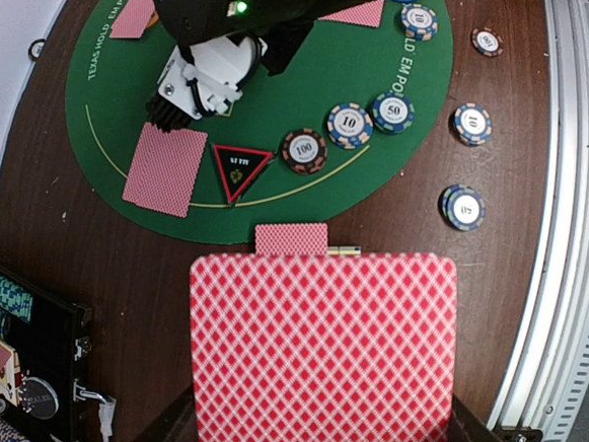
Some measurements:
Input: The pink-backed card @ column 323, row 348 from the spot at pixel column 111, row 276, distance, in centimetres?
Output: Close to 34.0 centimetres.
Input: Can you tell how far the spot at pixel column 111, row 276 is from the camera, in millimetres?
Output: Somewhere near 338 millimetres.
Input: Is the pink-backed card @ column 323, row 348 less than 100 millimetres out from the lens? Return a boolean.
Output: True
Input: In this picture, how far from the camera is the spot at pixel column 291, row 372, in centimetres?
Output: Depth: 7.2 centimetres.
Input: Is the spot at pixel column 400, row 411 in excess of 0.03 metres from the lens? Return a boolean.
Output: True
